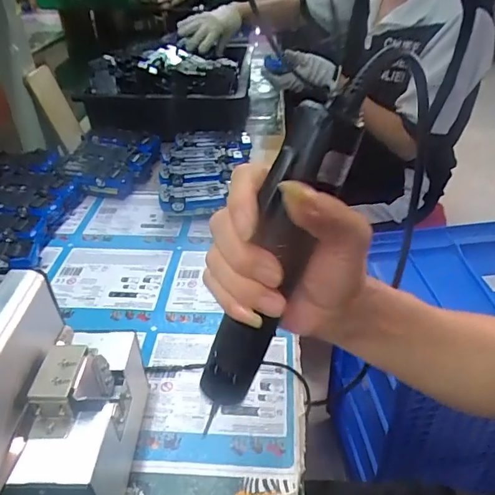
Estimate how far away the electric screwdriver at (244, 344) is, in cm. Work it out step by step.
Edges: (343, 115), (203, 433)
Real span across the line of sight ≈ 20.7 cm
Apparent span = sqrt((343 - 203)^2 + (433 - 115)^2) = 347 px
Focal length ≈ 450 px
Depth = focal length * real span / apparent span = 450 * 20.7 / 347 = 26.8 cm
